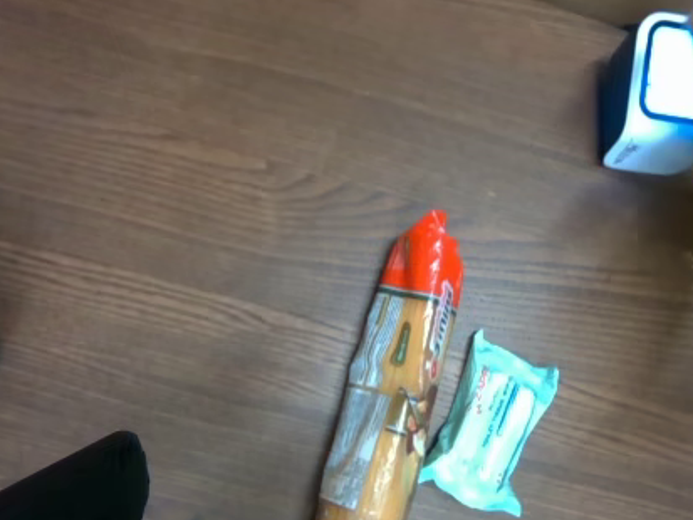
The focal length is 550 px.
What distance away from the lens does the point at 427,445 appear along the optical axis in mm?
432

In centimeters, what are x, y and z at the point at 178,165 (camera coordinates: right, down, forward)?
(-13.8, -7.9, 48.3)

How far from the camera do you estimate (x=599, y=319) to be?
1.529 ft

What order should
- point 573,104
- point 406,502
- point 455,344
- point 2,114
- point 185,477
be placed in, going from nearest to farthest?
point 406,502 → point 185,477 → point 455,344 → point 2,114 → point 573,104

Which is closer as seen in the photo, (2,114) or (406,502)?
(406,502)

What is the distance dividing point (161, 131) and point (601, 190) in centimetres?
40.1

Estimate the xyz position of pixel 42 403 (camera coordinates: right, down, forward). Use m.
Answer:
(-0.221, 0.106, 0.433)

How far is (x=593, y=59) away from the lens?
0.531m

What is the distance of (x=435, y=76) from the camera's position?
1.693ft

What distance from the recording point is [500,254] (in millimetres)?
477

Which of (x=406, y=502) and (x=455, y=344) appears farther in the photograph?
(x=455, y=344)

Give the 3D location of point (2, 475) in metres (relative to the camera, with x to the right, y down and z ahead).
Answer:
(-0.242, 0.154, 0.421)

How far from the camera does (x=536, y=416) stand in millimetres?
414

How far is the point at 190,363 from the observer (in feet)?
1.456

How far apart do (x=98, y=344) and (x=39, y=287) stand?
0.063 metres

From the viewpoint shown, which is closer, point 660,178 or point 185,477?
point 185,477

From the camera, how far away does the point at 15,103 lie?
48.9cm

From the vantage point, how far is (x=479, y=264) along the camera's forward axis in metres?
0.473

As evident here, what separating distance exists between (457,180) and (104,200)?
0.296 metres

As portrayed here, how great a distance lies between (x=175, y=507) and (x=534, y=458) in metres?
0.283

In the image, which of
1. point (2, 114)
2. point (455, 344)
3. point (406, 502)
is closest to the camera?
point (406, 502)

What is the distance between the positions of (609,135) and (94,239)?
17.99 inches

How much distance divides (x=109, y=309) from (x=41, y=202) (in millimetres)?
104
